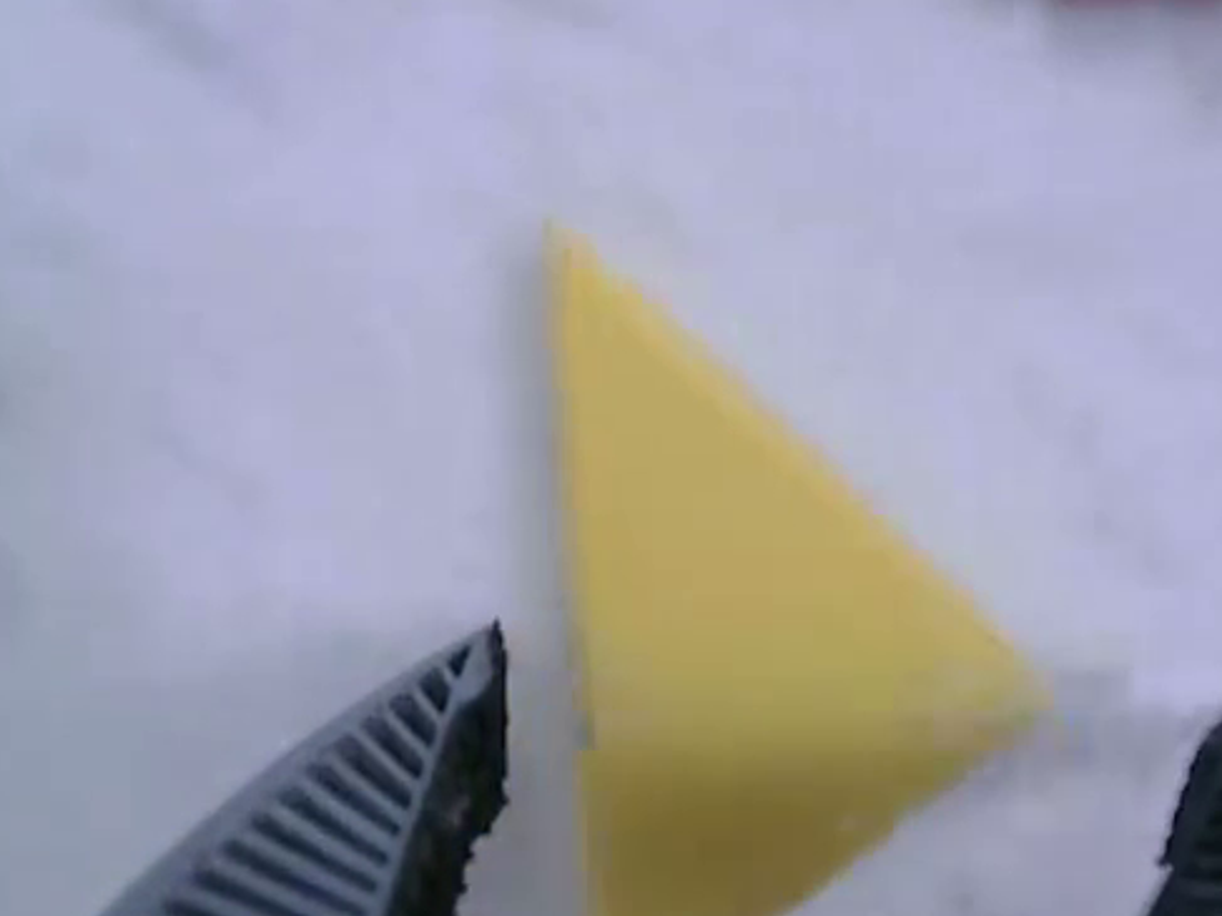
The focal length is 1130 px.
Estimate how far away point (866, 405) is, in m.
0.116
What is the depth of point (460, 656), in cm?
11.8
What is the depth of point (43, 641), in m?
0.134
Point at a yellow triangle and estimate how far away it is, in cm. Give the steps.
Pixel: (791, 681)
Opposite edges: (579, 637), (975, 612)
Size in pixels = √((975 − 579)² + (637 − 612)²) = 397 px
Actual size ≈ 4.3 cm
Depth = focal length × actual size / size in pixels = 1130 × 4.3 / 397 = 12.2 cm
